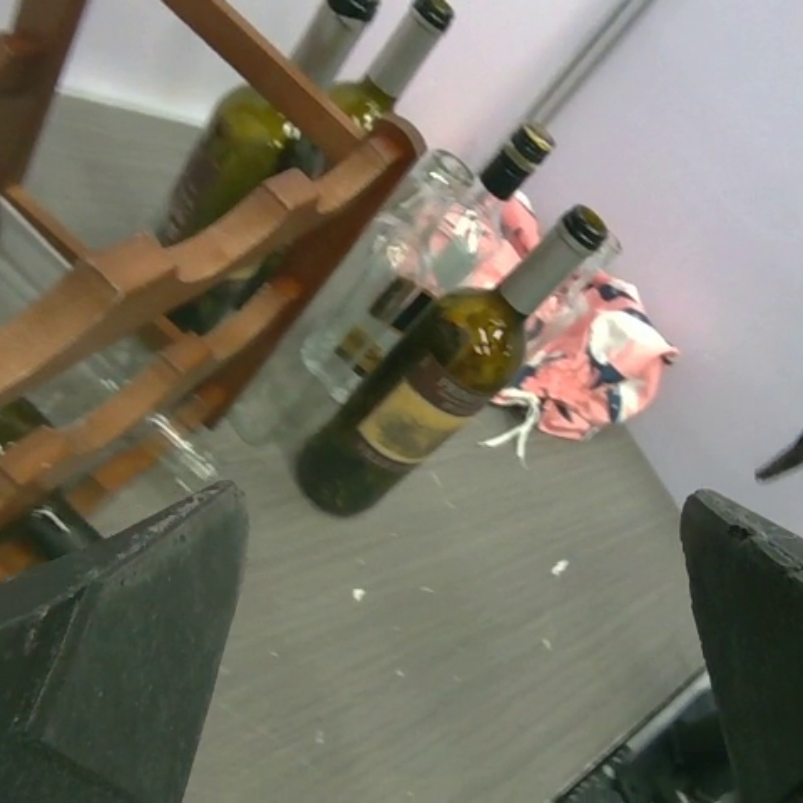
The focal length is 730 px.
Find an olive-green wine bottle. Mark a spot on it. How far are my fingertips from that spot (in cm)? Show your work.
Where the fingertips would meet: pixel (461, 493), depth ≈ 14.9 cm
Olive-green wine bottle: pixel (450, 363), depth ≈ 44.8 cm
Ahead = object depth − fingertip depth = 44.8 − 14.9 = 29.9 cm
Right of the fingertips ≈ -1.1 cm
Down from the fingertips ≈ -4.4 cm
Total distance = √(ahead² + right² + down²) = √(29.9² + (-1.1)² + (-4.4)²) = 30.2 cm
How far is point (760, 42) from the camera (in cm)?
84.4
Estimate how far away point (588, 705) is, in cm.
60.4
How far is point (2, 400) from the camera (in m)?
0.20
